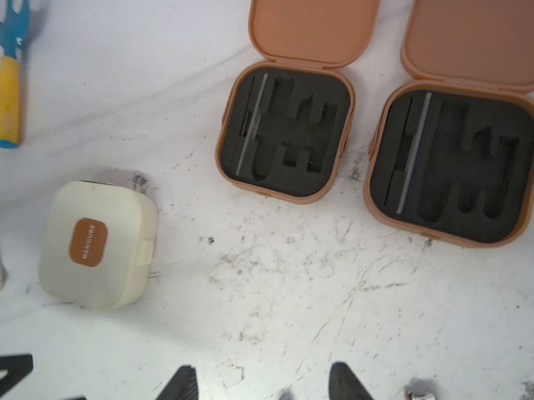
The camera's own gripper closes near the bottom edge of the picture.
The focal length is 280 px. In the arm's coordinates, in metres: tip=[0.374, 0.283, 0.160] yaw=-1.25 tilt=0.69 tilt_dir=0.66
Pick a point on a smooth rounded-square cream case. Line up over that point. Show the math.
Smooth rounded-square cream case: at (100, 244)
Where the gripper would land: (307, 320)
Offset right in the picture ≈ -0.185 m
Offset up in the picture ≈ 0.059 m
Picture right, in the arm's axes = (cos(yaw), sin(yaw)) = (cos(-1.25), sin(-1.25)) = (0.315, -0.949)
Picture up, in the arm's axes = (-sin(yaw), cos(yaw)) = (0.949, 0.315)
Move = offset right * picture right + offset up * picture up = -0.185 * (0.315, -0.949) + 0.059 * (0.949, 0.315) = (-0.002, 0.194) m
Target = tip + move = (0.374, 0.283) + (-0.002, 0.194) = (0.372, 0.477) m
Length of the move = sqrt((-0.002)^2 + 0.194^2) = 0.194 m
Lined up before moving (within 0.02 m)? 0.194 >= 0.02, so no
